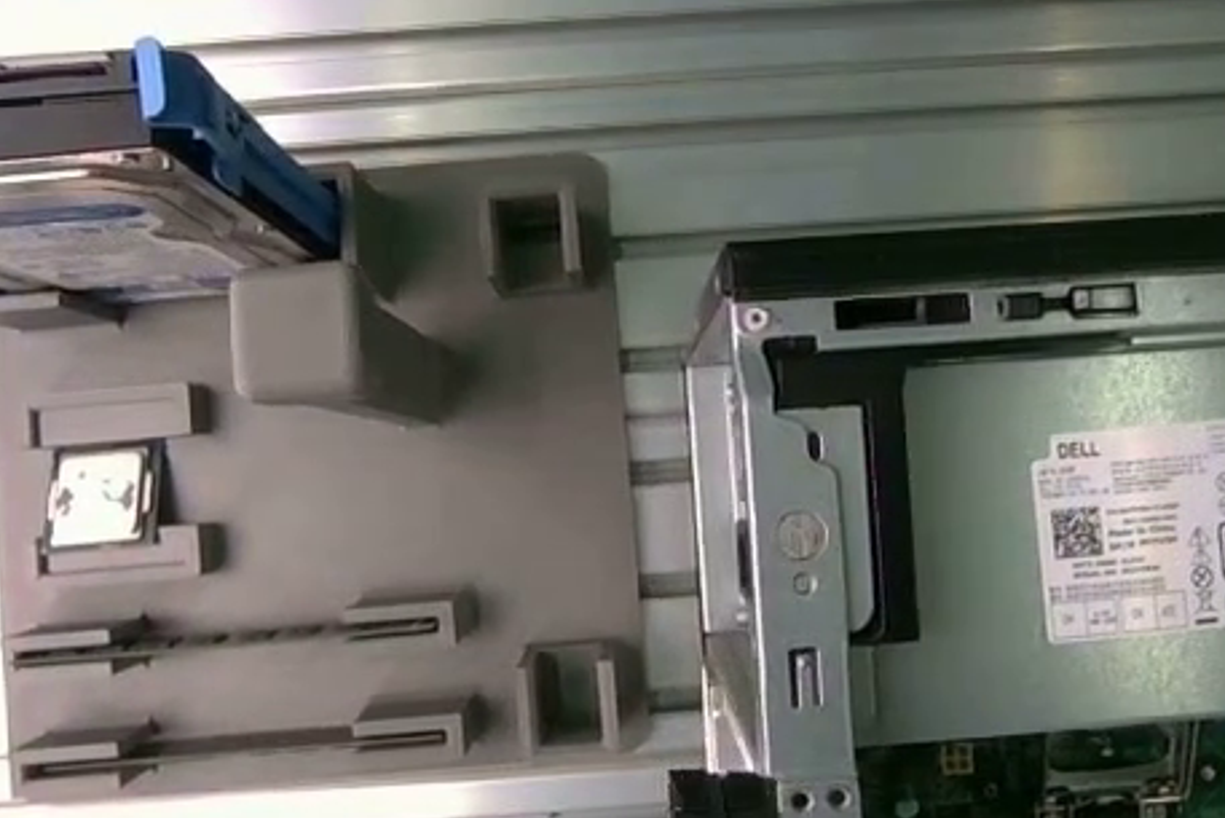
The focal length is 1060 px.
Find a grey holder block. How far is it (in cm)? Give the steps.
Location: (84, 419)
Edges: (29, 424), (208, 407)
Span in pixels = √((208 − 29)² + (424 − 407)²) = 180 px
Real span ≈ 6.0 cm
Distance from the camera = focal length × real span ÷ span in pixels = 1060 × 6.0 ÷ 180 = 35.3 cm
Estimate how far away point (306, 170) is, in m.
0.303
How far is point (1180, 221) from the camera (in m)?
0.210
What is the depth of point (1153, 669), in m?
0.216
